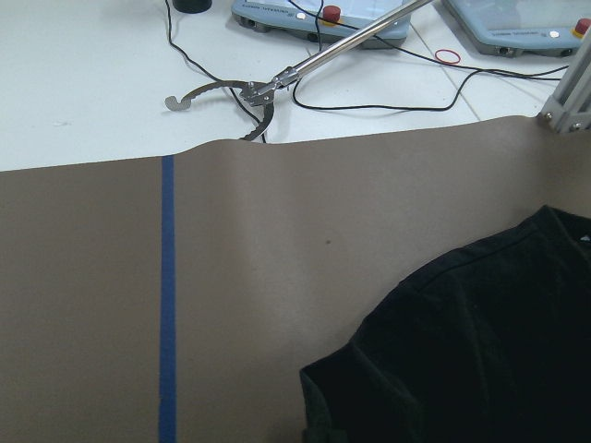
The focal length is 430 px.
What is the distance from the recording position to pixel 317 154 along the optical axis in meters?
0.392

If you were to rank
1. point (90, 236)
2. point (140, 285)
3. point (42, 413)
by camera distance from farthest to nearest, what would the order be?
1. point (90, 236)
2. point (140, 285)
3. point (42, 413)

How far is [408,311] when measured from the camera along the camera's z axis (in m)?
0.288

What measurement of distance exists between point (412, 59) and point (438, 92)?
3.54 inches

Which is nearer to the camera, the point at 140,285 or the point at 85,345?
the point at 85,345

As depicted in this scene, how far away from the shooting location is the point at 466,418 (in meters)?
0.244

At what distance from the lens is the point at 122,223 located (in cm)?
33.6

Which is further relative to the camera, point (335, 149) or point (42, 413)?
point (335, 149)

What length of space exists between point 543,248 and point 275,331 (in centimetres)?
20.6

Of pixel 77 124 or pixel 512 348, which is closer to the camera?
pixel 512 348

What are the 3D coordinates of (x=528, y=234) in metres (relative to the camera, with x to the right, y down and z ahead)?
(0.177, 0.008, 0.326)

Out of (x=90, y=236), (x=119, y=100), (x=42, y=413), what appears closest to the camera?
(x=42, y=413)

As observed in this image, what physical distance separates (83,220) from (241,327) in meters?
0.157

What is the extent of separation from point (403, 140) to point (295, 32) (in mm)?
406

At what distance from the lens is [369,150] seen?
39.8cm

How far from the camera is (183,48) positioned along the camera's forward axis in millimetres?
688

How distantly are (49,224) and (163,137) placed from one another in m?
0.248

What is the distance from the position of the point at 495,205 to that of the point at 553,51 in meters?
0.512

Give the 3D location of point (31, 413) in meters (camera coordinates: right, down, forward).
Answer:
(-0.154, 0.111, 0.249)

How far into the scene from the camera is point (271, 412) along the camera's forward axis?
254 millimetres

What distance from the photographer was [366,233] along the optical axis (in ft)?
1.113

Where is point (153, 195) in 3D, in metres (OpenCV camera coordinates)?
(-0.117, -0.024, 0.355)

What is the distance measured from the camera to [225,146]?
387mm
